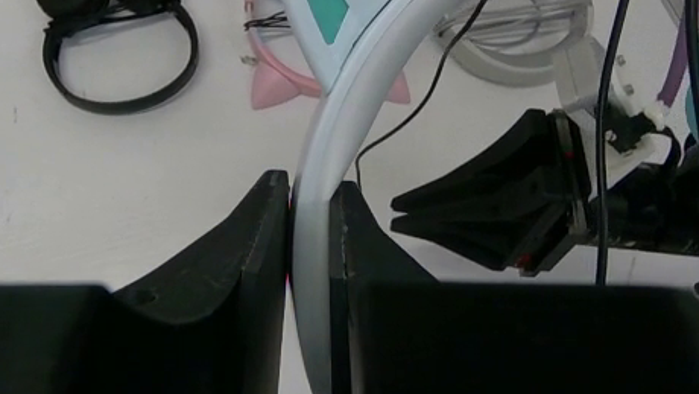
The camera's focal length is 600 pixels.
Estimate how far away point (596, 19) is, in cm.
75.6
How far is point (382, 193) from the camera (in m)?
0.60
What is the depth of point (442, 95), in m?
0.67
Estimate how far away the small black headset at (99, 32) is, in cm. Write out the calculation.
Physical size ≈ 14.2 cm
Opposite edges: (44, 44), (189, 15)
Size in the image = √((189 - 44)² + (44 - 15)²) = 148 px
Depth = focal length · physical size / size in the image = 600 · 14.2 / 148 = 57.6 cm
